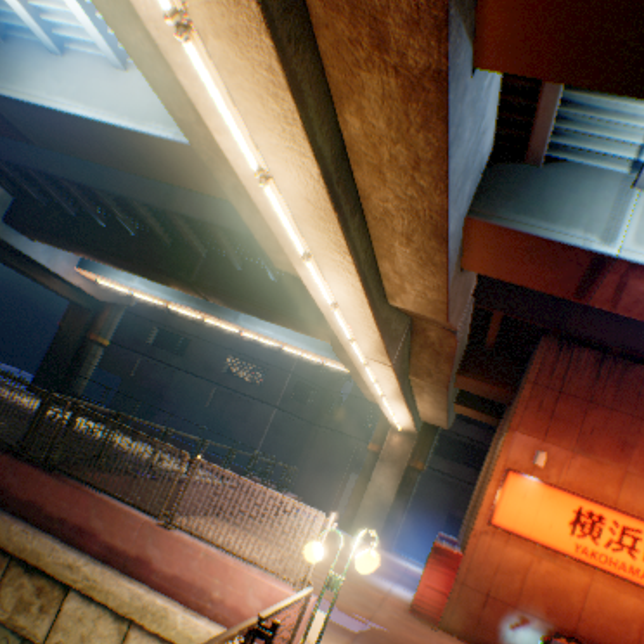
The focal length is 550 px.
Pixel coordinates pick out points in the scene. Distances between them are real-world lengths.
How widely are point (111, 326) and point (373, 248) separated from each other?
3026 centimetres

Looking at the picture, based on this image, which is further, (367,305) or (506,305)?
(506,305)

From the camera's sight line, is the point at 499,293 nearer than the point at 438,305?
No

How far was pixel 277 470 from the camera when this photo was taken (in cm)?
4338

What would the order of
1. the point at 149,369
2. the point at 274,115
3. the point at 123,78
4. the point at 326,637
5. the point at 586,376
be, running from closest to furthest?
1. the point at 274,115
2. the point at 326,637
3. the point at 123,78
4. the point at 586,376
5. the point at 149,369

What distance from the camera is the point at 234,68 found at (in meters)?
5.94

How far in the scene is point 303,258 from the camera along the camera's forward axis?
10089 millimetres

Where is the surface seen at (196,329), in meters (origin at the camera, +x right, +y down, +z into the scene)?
(-10.52, 0.81, 46.94)

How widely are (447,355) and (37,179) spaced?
1829 cm

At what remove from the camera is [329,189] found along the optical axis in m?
7.59

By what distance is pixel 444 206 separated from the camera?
7.97 meters

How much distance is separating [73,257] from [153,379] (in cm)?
1728

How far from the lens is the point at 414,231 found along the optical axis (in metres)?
9.01

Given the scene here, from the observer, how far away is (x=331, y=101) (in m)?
6.83

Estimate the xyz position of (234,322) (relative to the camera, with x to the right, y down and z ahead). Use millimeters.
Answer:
(-4474, 142, 28697)

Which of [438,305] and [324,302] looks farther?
[324,302]

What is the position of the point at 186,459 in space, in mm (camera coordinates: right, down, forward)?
(-2240, 2291, 9005)

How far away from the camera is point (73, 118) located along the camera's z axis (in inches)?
498

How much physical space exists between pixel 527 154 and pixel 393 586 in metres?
14.4

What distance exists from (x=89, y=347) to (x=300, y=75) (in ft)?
110

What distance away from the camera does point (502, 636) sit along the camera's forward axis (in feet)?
45.4

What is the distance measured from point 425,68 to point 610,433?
12.9 m

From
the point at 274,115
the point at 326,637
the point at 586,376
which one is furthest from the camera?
the point at 586,376
